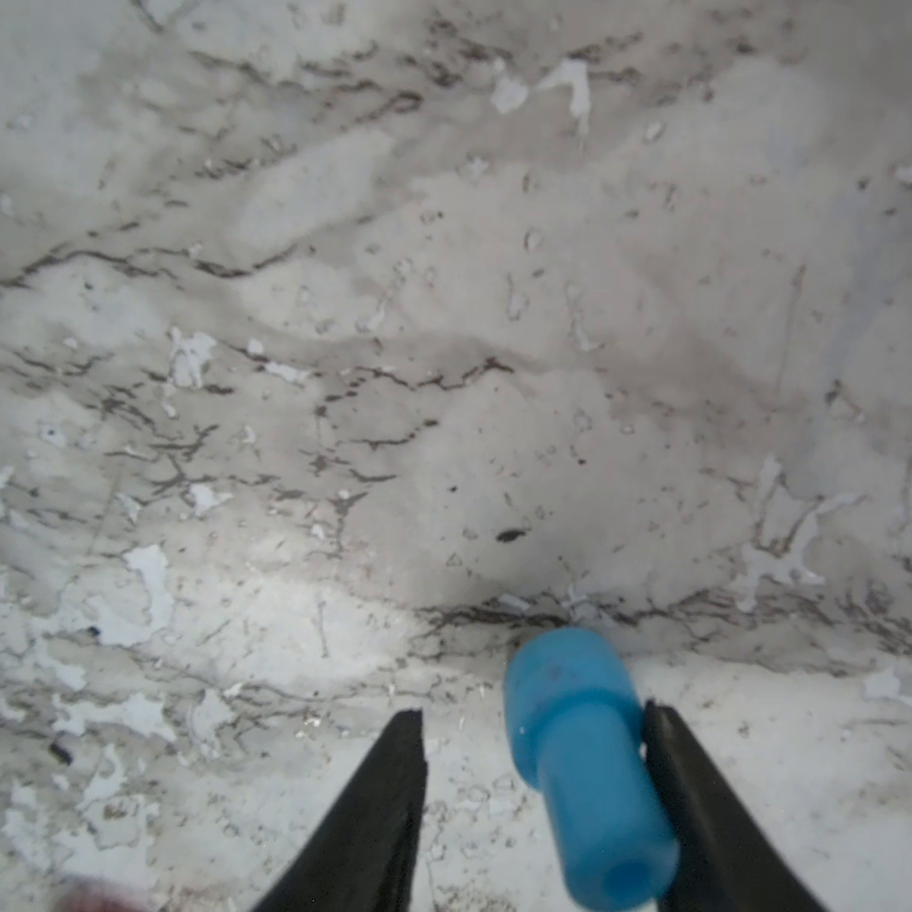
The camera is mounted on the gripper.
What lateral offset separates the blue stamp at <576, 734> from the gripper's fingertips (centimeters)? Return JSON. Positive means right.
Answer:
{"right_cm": 0.9}
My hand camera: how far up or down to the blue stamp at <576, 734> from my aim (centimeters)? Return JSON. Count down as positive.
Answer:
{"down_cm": -1.2}
